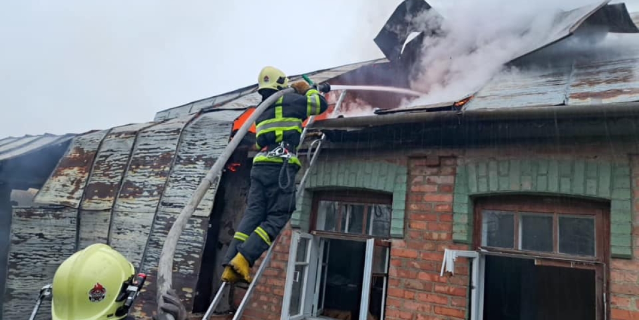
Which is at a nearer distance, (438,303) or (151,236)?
(438,303)

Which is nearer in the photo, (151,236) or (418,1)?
(151,236)

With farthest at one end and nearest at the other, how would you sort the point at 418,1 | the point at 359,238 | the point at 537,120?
the point at 418,1
the point at 359,238
the point at 537,120

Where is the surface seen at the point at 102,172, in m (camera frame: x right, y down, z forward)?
(-2.69, 0.16, 5.38)

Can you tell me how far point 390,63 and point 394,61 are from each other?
6 cm

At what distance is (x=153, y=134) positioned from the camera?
17.5 ft

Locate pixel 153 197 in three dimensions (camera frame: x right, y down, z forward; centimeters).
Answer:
(-185, 42, 482)

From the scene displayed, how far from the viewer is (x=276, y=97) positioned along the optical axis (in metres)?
3.73

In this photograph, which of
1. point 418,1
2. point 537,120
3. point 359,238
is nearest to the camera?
point 537,120

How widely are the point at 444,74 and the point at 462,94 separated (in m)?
1.22

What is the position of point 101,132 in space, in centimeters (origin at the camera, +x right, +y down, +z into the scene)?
(-298, -38, 596)

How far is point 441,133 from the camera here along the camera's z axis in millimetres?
3992

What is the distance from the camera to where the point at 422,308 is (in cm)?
379

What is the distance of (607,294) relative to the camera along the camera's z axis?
3.22 m

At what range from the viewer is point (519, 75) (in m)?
4.58

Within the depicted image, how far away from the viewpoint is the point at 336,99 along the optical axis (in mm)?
5363

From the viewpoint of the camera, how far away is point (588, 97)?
335 centimetres

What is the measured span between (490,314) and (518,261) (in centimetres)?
100

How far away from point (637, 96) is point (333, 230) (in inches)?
112

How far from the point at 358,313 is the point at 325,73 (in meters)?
3.66

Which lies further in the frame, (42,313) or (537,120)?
(42,313)

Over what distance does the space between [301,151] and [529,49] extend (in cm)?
272

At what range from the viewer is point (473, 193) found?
3773 mm
